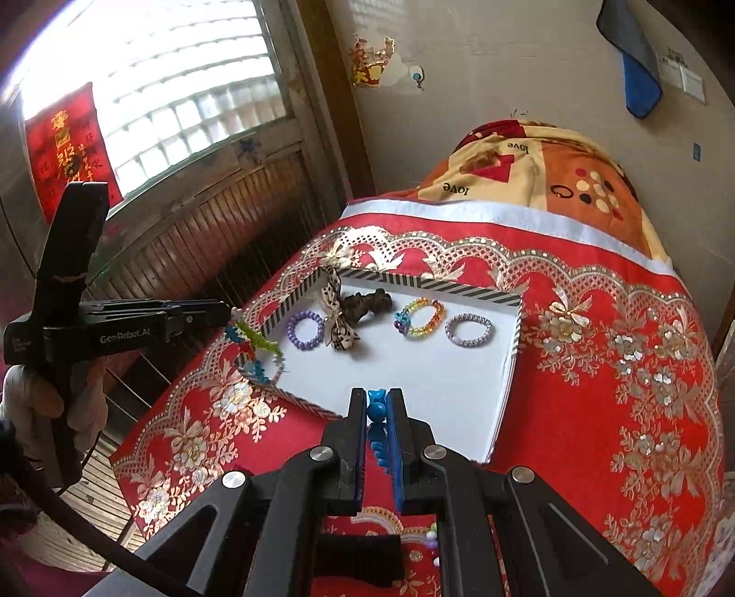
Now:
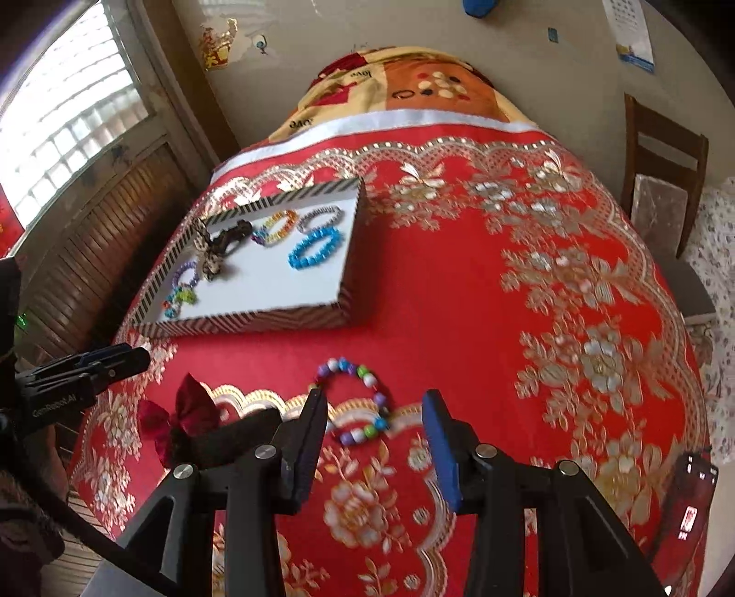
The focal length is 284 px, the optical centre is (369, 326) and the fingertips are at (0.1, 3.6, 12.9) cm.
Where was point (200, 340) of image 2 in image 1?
[316, 420]
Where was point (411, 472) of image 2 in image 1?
out of view
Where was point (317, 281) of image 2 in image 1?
[465, 411]
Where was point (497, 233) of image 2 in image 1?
[622, 403]
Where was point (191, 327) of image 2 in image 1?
[313, 408]
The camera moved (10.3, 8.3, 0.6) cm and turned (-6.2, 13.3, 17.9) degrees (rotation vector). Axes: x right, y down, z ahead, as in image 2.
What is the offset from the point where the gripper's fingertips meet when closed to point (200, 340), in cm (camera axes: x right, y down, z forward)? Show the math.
Same point in image 1: (316, 420)
Lens distortion: too large to triangulate
Depth: about 29.9 cm
Right of the camera: about -20.5 cm
Down from the camera: about 1.7 cm
Offset = (right, down, depth) - fingertips = (-20.5, 1.7, 29.9) - (0.1, 3.6, 12.9) = (-20.6, -1.9, 17.0) cm
Between the fingers? no
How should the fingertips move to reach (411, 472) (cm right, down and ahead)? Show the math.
Same point in image 1: out of view, so can't triangulate
Depth: about 17.9 cm
Right of the camera: about 2.9 cm
Down from the camera: about 10.3 cm
Offset = (right, down, depth) - fingertips = (2.9, 10.3, 17.9) - (0.1, 3.6, 12.9) = (2.8, 6.7, 5.0) cm
Between the fingers? no
